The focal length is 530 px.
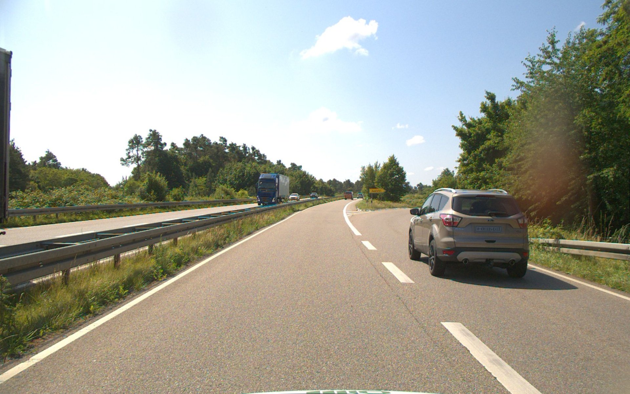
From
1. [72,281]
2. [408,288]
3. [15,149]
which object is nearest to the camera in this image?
[72,281]

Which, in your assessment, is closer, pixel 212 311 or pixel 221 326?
pixel 221 326

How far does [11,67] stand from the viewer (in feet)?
32.9

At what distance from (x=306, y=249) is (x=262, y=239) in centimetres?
379

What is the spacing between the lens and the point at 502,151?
32.6 meters

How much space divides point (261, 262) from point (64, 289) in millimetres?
5526

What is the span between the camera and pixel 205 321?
6511mm

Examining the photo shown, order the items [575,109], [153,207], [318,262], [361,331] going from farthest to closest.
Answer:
[153,207]
[575,109]
[318,262]
[361,331]

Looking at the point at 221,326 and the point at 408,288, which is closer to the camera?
the point at 221,326

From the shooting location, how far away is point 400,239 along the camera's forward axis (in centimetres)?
1948

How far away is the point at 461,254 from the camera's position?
925cm

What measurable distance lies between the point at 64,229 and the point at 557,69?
73.6 feet

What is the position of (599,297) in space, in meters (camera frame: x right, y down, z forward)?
(4.43, 1.57, 8.39)

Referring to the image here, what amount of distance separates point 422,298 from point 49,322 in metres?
5.12

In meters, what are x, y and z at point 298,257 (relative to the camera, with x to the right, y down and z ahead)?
(-0.54, 1.51, 13.22)

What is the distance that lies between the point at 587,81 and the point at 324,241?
13582mm

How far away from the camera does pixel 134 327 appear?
619 cm

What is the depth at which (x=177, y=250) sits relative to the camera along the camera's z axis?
12.7 m

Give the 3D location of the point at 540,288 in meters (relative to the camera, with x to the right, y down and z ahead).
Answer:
(3.85, 1.57, 9.27)

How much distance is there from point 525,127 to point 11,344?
22.6 m

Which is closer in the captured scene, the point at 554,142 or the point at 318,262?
the point at 318,262

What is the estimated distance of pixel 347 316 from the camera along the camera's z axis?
689cm

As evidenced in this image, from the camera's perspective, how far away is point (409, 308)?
738 centimetres
